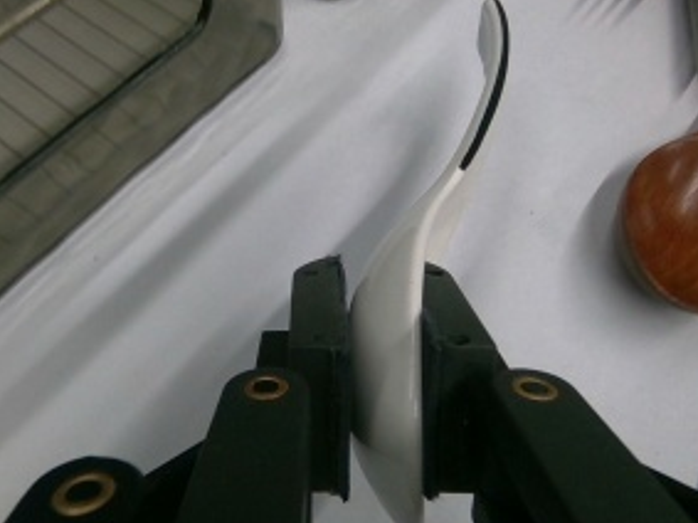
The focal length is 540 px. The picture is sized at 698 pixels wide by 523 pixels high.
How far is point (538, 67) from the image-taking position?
0.189 m

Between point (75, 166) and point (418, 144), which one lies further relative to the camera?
point (418, 144)

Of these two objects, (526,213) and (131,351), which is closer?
(131,351)

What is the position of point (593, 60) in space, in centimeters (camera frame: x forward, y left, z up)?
(19.2, -8.5, 7.0)

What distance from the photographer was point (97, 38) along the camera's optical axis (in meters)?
0.178

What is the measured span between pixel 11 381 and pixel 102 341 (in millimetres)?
24

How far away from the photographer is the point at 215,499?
52 mm

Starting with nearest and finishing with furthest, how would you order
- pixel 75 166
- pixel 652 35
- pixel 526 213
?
1. pixel 75 166
2. pixel 526 213
3. pixel 652 35

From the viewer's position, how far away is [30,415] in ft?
0.417

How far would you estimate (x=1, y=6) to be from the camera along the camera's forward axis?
93 millimetres

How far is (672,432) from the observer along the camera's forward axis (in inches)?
5.44

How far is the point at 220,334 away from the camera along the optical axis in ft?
0.459

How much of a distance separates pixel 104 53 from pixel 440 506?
0.560 ft

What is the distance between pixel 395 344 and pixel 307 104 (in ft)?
0.365

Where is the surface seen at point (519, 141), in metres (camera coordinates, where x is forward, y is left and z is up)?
(0.174, -0.054, 0.038)

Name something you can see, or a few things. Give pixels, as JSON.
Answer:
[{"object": "white spoon", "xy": [459, 178]}]

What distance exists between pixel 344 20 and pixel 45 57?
4.04 inches

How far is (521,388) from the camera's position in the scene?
7.3 cm
